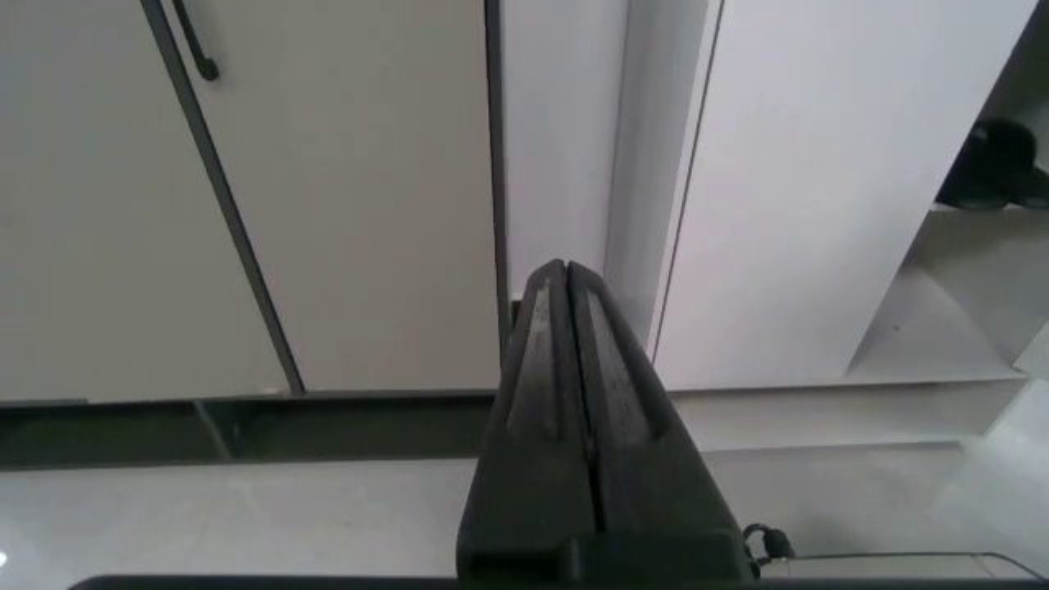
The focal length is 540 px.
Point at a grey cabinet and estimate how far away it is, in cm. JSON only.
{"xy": [353, 197], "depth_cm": 47.1}
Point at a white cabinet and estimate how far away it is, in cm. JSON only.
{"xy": [821, 181], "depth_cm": 46.4}
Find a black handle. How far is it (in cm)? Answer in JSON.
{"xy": [194, 41], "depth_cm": 40.7}
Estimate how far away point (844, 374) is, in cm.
61.7
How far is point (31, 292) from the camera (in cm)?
51.7
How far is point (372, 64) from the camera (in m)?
0.42
